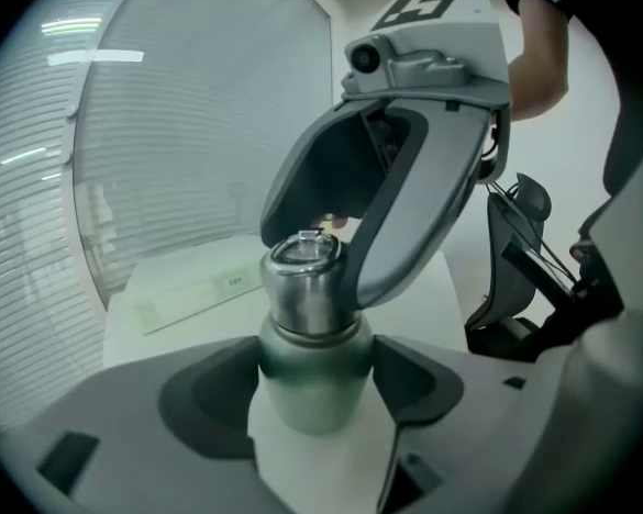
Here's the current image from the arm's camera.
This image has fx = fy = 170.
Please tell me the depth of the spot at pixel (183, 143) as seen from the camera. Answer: 30.4 cm
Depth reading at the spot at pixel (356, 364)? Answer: 7.0 cm
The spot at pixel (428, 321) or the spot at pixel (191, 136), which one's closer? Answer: the spot at pixel (428, 321)
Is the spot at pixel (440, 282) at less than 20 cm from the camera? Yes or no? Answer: no
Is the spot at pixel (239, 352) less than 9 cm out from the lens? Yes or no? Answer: yes
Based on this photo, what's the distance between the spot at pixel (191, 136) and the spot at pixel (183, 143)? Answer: 3.2 cm
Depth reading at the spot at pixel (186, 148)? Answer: 31.6 cm
